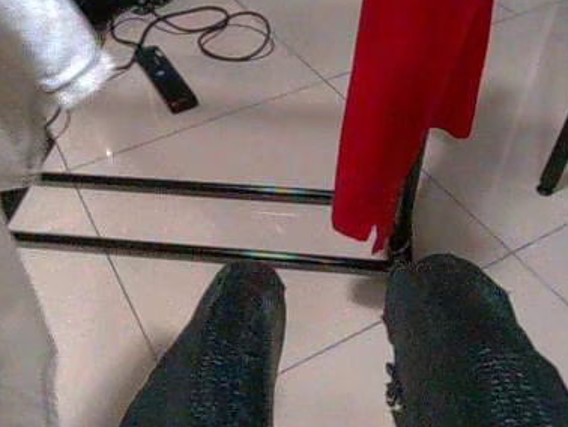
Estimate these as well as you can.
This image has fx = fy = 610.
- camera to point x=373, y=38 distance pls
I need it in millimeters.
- The camera is 569 mm from point x=373, y=38.
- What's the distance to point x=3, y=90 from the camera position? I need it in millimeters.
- Roughly 370 mm from the viewpoint.
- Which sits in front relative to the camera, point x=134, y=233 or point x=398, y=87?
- Point x=398, y=87 is nearer.
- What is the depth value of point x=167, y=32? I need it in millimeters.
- Estimated at 1435 mm.
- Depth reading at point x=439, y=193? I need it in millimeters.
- The camera is 1054 mm from point x=439, y=193.
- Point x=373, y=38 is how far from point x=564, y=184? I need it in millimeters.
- About 644 mm.
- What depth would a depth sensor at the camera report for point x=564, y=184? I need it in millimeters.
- That's 1056 mm.
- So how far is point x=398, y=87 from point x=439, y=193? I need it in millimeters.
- The distance is about 493 mm.
